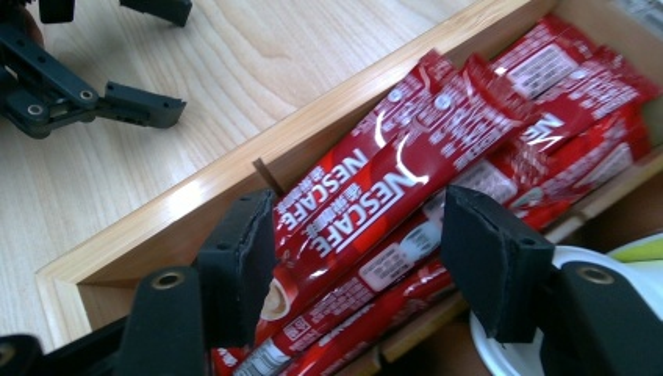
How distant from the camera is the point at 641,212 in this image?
0.400 ft

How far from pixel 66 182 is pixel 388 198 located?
20.3 centimetres

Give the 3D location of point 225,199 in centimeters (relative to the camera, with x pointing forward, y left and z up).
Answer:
(11.5, 3.5, -0.4)

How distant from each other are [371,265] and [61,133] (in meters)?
0.222

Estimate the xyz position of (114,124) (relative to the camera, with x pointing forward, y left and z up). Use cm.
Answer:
(21.5, 13.7, 4.1)

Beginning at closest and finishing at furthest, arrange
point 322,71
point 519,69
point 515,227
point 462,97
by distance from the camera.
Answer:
point 515,227 < point 462,97 < point 519,69 < point 322,71

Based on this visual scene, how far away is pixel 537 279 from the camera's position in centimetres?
6.7

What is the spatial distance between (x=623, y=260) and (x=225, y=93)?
0.688ft

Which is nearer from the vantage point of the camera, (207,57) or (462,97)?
(462,97)

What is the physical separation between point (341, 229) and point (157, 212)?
0.200 feet

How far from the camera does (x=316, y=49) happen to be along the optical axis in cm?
21.5

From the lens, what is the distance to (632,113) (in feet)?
0.391

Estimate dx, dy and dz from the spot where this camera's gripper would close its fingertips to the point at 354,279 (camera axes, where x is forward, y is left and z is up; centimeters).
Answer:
(0.5, 0.1, -2.3)

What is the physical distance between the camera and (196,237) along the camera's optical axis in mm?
123

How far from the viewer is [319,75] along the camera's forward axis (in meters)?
0.208

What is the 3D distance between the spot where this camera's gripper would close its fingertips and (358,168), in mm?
16

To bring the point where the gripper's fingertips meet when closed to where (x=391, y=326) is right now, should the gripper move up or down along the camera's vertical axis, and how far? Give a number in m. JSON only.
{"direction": "down", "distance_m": 0.039}

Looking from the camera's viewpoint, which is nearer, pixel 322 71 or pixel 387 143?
pixel 387 143

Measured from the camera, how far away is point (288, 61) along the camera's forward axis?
0.704 feet

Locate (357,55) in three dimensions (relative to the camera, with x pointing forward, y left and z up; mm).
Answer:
(210, -17, 82)

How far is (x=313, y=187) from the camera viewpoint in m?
0.122

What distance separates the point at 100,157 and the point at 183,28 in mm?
104

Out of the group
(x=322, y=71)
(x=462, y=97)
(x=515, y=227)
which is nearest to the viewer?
(x=515, y=227)

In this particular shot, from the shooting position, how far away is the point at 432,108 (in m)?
0.107

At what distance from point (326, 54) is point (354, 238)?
14.3 cm

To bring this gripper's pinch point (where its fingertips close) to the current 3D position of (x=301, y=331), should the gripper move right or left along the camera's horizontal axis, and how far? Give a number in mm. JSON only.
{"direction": "left", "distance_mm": 20}

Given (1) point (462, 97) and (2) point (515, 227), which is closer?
(2) point (515, 227)
